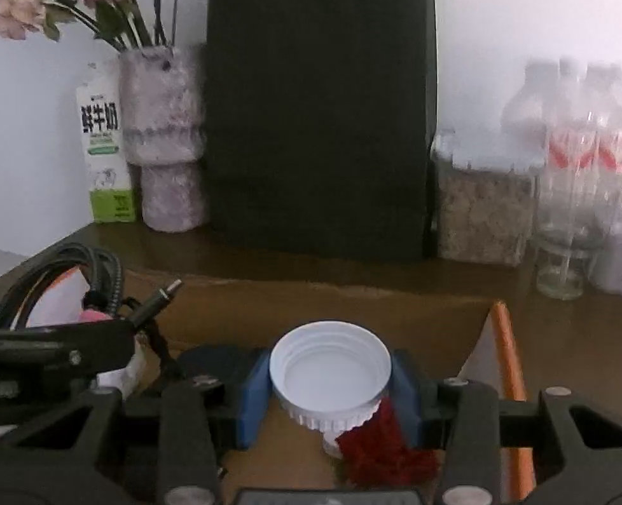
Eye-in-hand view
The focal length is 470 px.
Checking: how far is the jar seen at (482,203) from my camera right now? Tell me briefly.
Answer:
About 46.1 centimetres.
From where the camera stands, is the white screw cap seen at (329,358) or the red rose-like ornament seen at (381,451) closer? Tell me briefly.
Answer:
The white screw cap, it seems.
Compute the depth of the point at (283,90) in camera coordinates. Tell me briefly.
Answer:
About 48.2 centimetres from the camera.
In this picture, how far from the camera is the point at (218,84)? Tell me briefly.
Answer:
Its depth is about 50.4 centimetres.
In this picture, how far from the camera is the point at (621,119)? Tell me briefly.
Answer:
44.0 centimetres or so.
